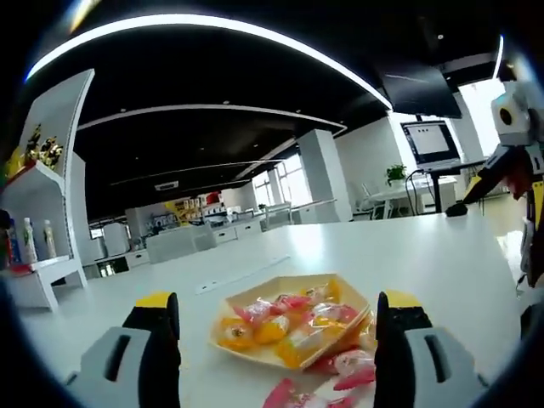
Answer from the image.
(1) Measure pixel (231, 135) to the shallow tan bowl at (346, 299), straight line.
A) 2.07 meters
B) 4.12 meters
Solution: B) 4.12 meters
(2) Estimate depth: the shallow tan bowl at (346, 299).
A) 0.41 meters
B) 0.11 meters
C) 0.21 meters
Solution: C) 0.21 meters
(3) Estimate how far from the lens pixel (390, 307) is.
A) 0.03 meters
B) 0.07 meters
Solution: B) 0.07 meters
(4) Compare pixel (280, 148) with pixel (231, 135): which one is closer to the camera?
A) pixel (231, 135)
B) pixel (280, 148)
Solution: A) pixel (231, 135)
